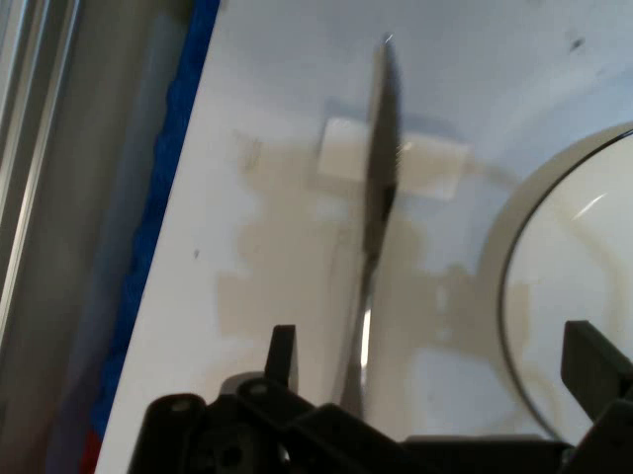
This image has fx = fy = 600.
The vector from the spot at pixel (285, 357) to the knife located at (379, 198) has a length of 7.5 in.
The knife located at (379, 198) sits 12.9 in from the camera.
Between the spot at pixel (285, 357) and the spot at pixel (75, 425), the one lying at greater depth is the spot at pixel (75, 425).
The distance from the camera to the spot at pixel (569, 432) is 12.4 in.
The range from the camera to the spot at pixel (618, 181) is 11.5 in.
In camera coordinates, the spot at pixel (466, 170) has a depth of 12.4 in.
